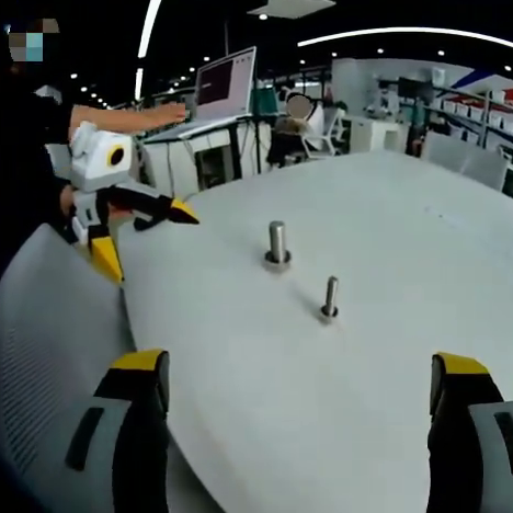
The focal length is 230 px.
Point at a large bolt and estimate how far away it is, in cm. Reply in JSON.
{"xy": [276, 243], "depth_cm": 29.3}
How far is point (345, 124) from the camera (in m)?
2.745
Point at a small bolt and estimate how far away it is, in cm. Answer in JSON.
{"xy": [330, 299], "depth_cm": 22.7}
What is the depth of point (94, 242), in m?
0.156
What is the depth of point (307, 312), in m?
0.257
